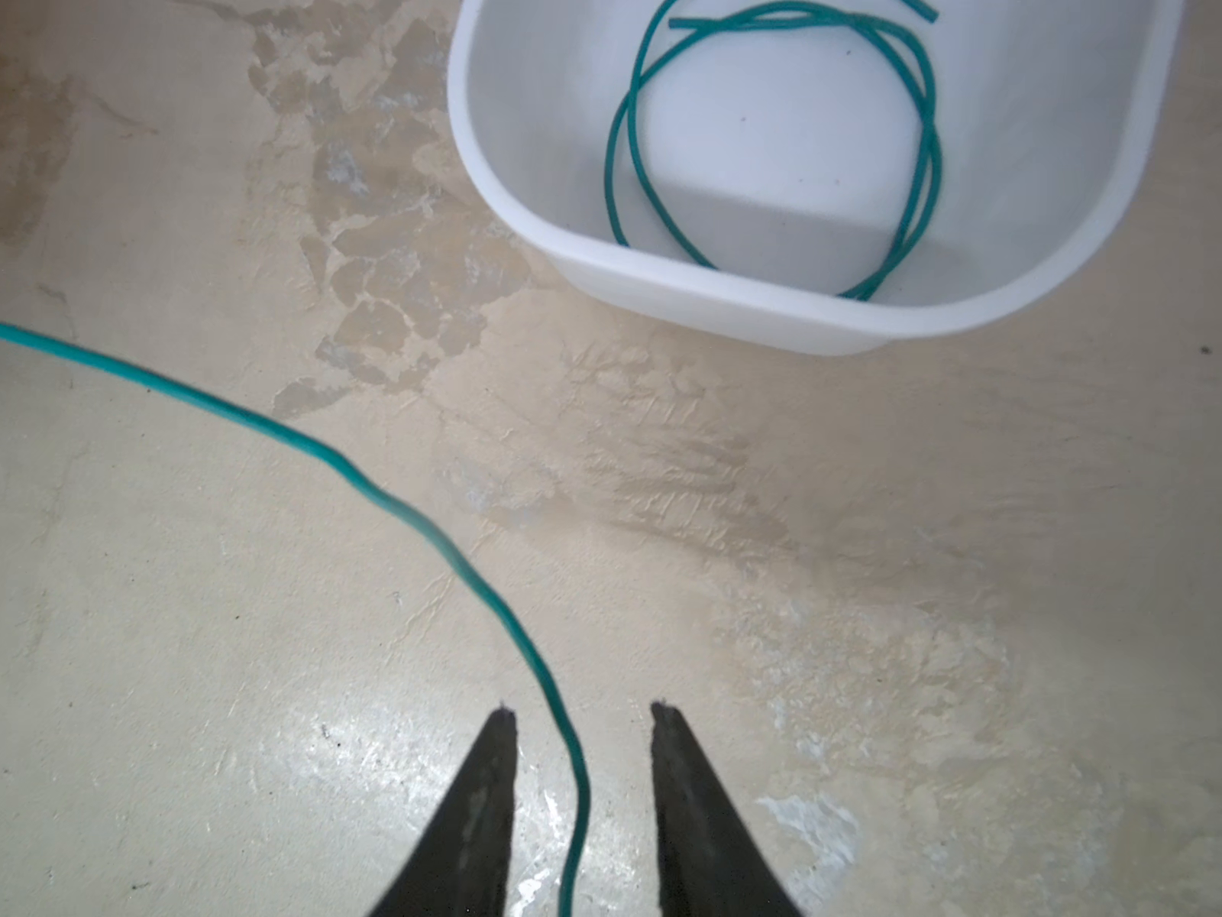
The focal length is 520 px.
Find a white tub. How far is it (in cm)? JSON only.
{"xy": [494, 199], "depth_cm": 13.1}
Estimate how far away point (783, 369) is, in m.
0.182
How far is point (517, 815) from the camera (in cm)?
18.1
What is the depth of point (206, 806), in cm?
19.7
